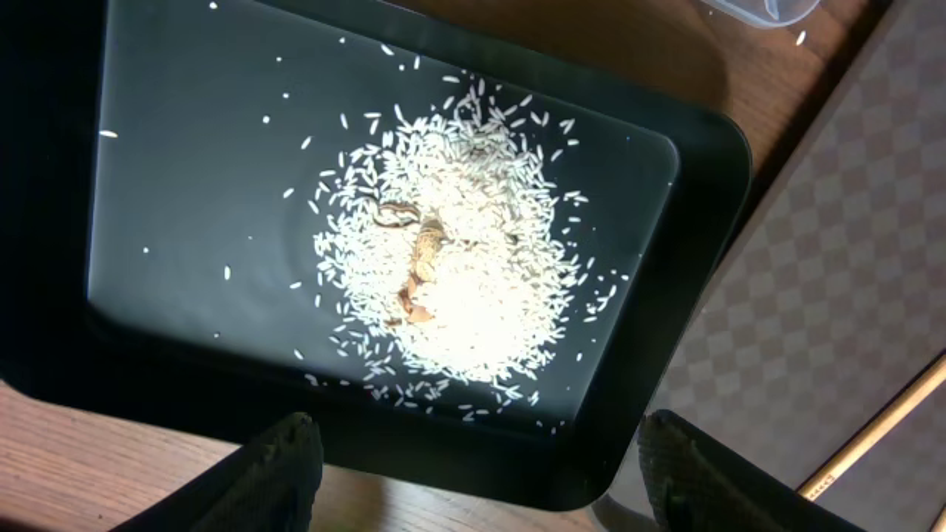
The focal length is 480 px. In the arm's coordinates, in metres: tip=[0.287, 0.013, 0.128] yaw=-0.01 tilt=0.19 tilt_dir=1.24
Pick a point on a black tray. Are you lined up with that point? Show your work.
Black tray: at (116, 311)
Where the gripper would land: (457, 262)
Gap right in the image ≈ -0.162 m
Gap up in the image ≈ -0.027 m
Image right, in the arm's axes = (cos(yaw), sin(yaw)) = (cos(-0.01), sin(-0.01)) = (1.000, -0.010)
Image up, in the arm's axes = (-sin(yaw), cos(yaw)) = (0.010, 1.000)
Move = gap right × image right + gap up × image up = -0.162 × (1.000, -0.010) + (-0.027) × (0.010, 1.000) = (-0.162, -0.025) m
New position = tip + move = (0.287, 0.013) + (-0.162, -0.025) = (0.125, -0.012) m
Length of the move = √((-0.162)² + (-0.025)²) = 0.164 m
Lined up (within 0.02 m)? 0.164 ≥ 0.02, so no
